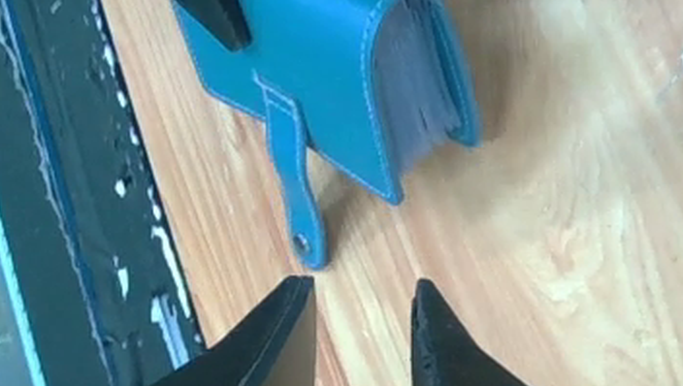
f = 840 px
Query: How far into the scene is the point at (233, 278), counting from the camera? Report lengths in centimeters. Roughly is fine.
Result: 36
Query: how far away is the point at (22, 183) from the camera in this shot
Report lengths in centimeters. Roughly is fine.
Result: 45
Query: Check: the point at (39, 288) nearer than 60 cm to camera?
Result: yes
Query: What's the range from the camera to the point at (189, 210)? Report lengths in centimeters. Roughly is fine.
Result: 38
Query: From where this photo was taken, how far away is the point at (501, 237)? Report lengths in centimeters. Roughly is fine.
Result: 28
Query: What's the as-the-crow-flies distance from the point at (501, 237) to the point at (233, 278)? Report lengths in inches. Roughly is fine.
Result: 5
